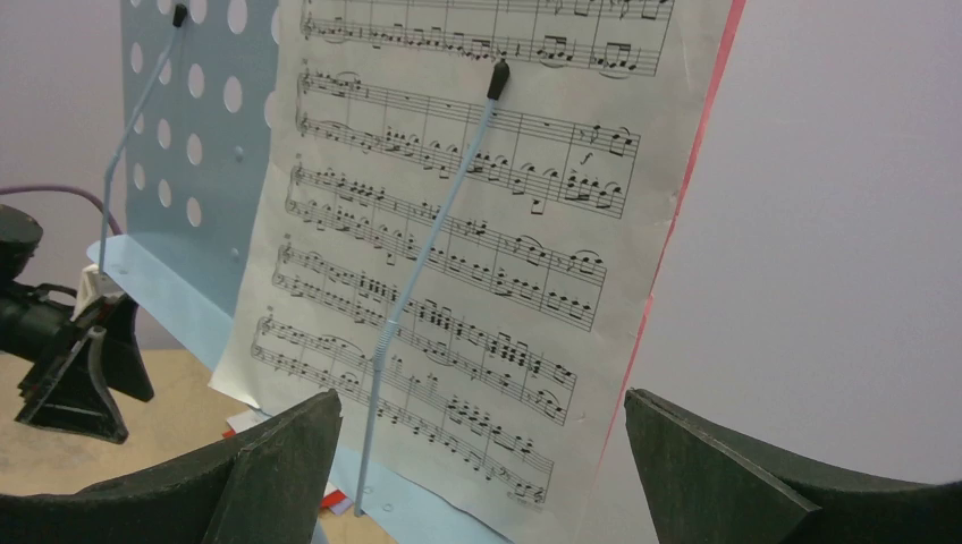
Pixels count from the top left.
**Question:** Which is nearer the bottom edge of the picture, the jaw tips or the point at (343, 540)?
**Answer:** the point at (343, 540)

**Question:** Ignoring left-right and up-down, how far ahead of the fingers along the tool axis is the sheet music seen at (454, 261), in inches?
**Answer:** 2.8

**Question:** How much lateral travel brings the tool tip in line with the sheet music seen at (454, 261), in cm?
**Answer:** 1.1 to the left

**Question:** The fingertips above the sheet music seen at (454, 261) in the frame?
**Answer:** no

